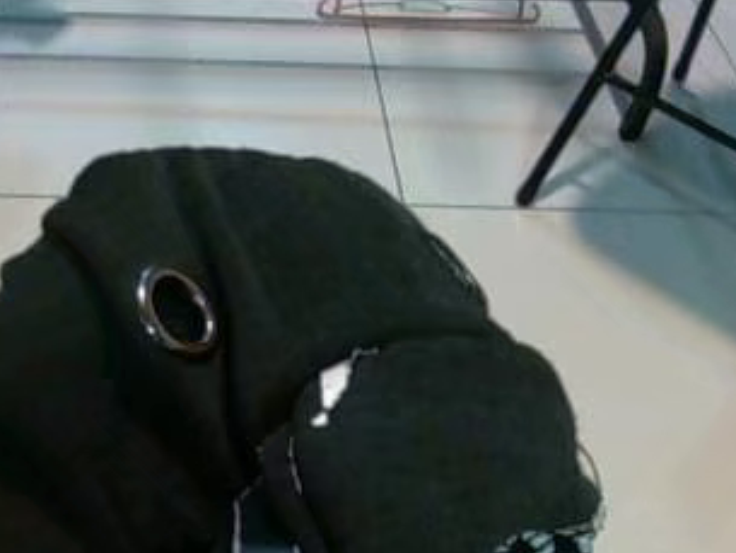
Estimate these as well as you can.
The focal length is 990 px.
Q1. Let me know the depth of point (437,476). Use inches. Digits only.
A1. 3.3

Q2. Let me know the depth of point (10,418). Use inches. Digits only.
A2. 4.6

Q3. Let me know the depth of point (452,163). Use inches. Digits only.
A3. 50.3

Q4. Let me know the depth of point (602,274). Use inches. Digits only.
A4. 46.6

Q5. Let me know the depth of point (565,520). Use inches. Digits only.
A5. 3.6

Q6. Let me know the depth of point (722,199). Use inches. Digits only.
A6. 51.7

